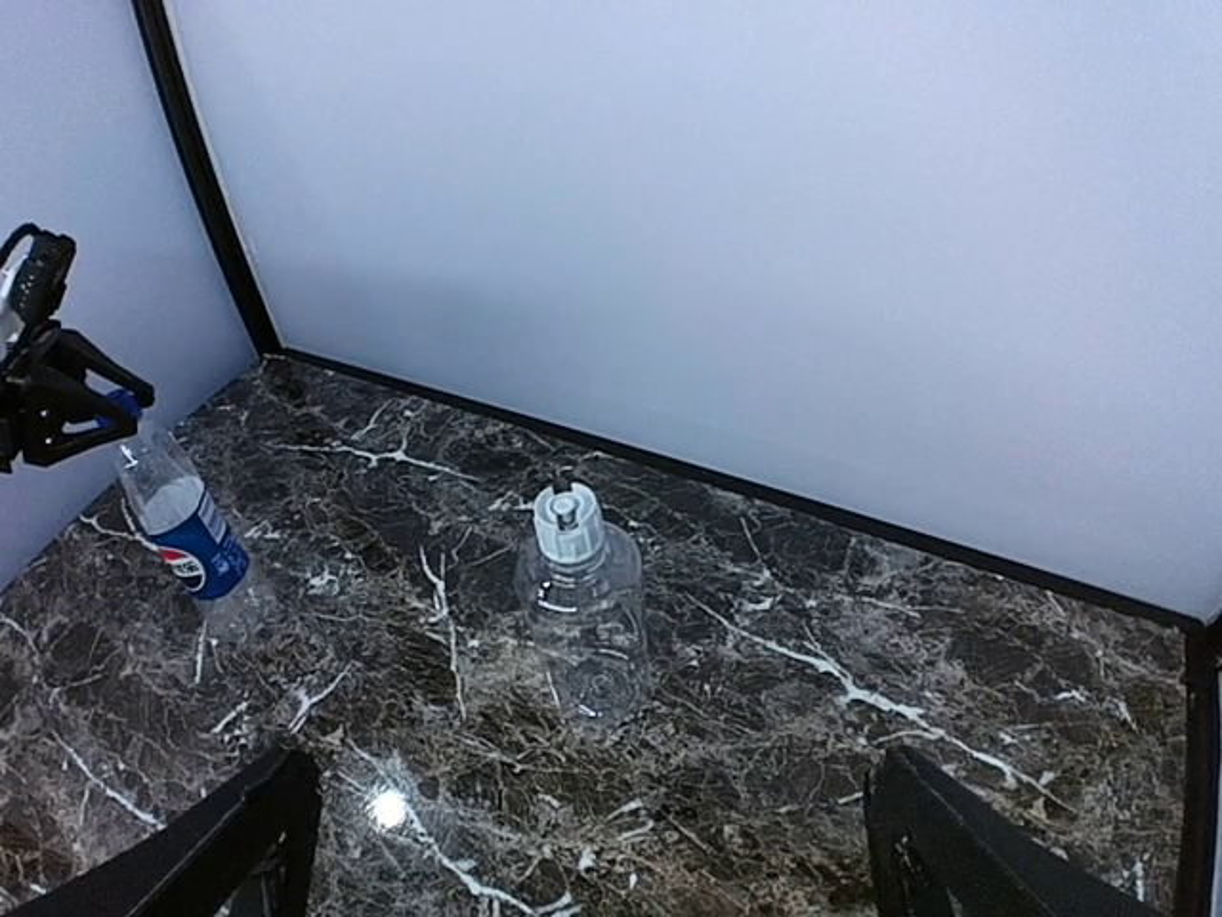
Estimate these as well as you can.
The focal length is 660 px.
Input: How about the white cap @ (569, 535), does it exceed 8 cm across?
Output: no
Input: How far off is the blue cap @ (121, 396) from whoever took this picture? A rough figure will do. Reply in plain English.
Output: Looks like 36 cm.
